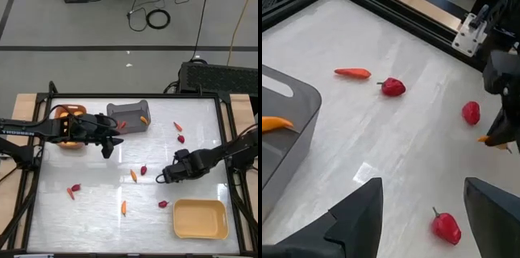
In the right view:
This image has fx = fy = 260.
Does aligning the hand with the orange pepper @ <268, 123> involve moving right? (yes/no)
No
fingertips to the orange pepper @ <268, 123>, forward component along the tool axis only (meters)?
Approximately 0.211 meters.
